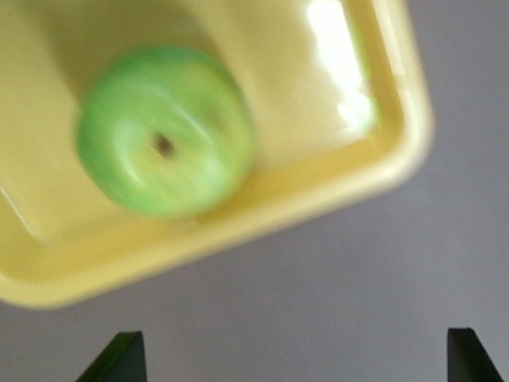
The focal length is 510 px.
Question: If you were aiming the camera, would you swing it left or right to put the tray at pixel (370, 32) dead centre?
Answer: right

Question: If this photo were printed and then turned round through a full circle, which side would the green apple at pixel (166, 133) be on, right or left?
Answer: left

